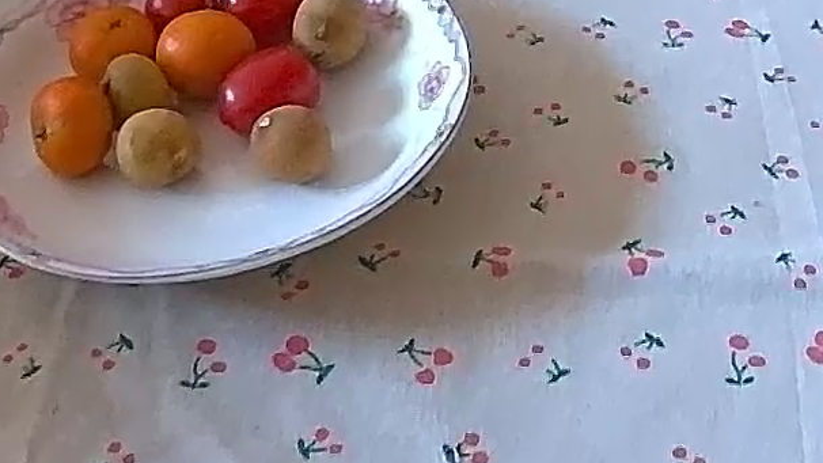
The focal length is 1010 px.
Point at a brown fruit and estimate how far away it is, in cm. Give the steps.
Position in the image: (155, 151)
Edges: (116, 156), (197, 140)
Span in the image = √((197 − 116)² + (156 − 140)²) = 83 px
Actual span ≈ 2.7 cm
Distance = focal length × actual span ÷ span in the image = 1010 × 2.7 ÷ 83 = 32.9 cm
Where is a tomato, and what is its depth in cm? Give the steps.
Position in the image: (276, 78)
Edges: (218, 108), (314, 66)
Span in the image = √((314 − 218)² + (108 − 66)²) = 105 px
Actual span ≈ 3.6 cm
Distance = focal length × actual span ÷ span in the image = 1010 × 3.6 ÷ 105 = 34.6 cm
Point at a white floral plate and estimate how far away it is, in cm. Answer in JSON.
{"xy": [397, 102], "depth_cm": 34.7}
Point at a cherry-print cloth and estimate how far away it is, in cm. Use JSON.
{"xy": [728, 292], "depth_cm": 29.3}
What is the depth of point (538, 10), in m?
0.391
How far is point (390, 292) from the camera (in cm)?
31.1
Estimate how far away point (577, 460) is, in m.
0.269
